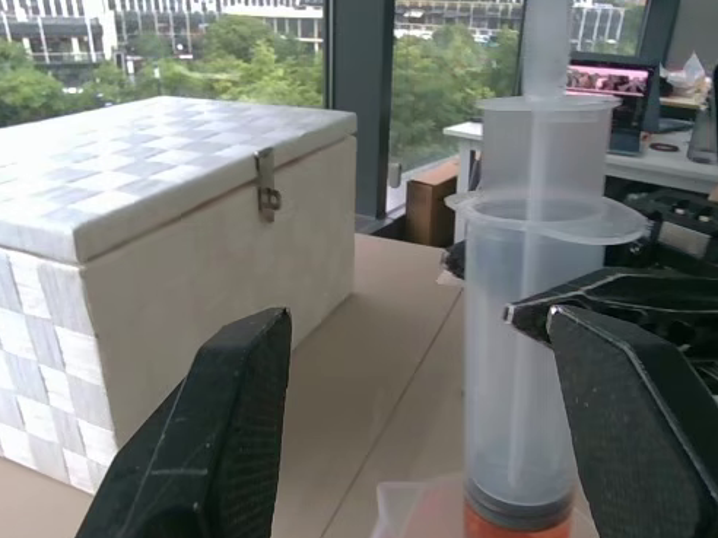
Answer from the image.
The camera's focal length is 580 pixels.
Prompt: Tell me which of the surface at (272, 406) and the surface at (32, 327) sits nearer to the lens. Reply in plain English.
Response: From the camera's viewpoint, the closer of the surface at (272, 406) and the surface at (32, 327) is the surface at (272, 406).

Prompt: Let me know the depth of the surface at (202, 134). Reply in plain English.
Response: The surface at (202, 134) sits 17.0 inches from the camera.

Prompt: How far does the surface at (111, 169) lie from the point of view of this shot? Reply in plain English.
Response: The camera depth at the surface at (111, 169) is 13.9 inches.

